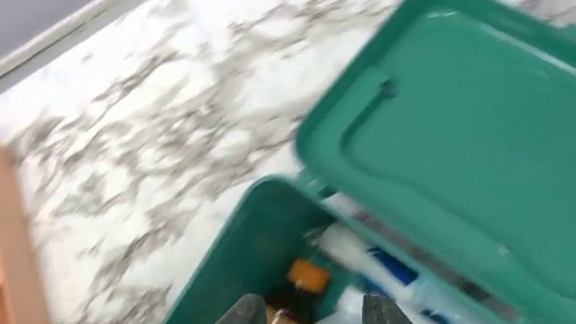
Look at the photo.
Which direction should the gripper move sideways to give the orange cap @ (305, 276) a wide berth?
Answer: right
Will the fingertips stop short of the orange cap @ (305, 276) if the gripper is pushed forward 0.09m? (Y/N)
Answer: Y
